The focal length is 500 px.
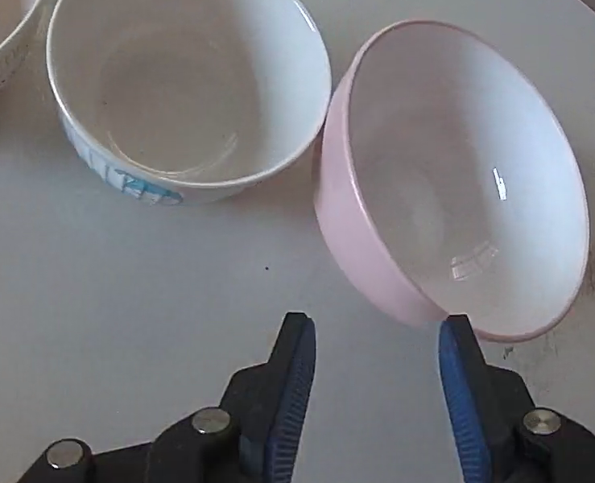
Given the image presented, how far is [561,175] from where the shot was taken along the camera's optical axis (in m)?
0.229

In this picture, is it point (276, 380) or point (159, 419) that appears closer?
point (276, 380)

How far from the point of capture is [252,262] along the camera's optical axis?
227 millimetres

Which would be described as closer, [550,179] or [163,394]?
[163,394]

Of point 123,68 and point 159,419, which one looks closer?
point 159,419

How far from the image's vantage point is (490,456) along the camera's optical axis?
0.070 m

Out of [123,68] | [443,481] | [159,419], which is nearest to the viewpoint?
[159,419]

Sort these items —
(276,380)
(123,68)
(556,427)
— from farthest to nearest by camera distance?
(123,68) → (276,380) → (556,427)

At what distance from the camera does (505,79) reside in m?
0.228

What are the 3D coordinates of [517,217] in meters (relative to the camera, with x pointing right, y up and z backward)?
(0.115, 0.011, -0.242)

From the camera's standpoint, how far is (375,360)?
242 mm

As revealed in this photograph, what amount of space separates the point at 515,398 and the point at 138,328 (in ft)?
0.511

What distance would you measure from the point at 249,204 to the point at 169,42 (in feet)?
0.289

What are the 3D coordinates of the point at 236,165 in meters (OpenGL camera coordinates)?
(-0.029, 0.035, -0.227)

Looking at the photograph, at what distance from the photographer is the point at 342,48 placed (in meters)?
0.288

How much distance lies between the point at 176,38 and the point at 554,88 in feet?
1.154

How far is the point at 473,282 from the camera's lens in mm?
236

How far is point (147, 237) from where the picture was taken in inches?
8.18

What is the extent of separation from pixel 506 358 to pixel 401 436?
92mm

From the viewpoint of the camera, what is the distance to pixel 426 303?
0.162m

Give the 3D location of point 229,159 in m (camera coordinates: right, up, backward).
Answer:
(-0.033, 0.038, -0.232)

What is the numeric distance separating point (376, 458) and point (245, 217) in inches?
5.25
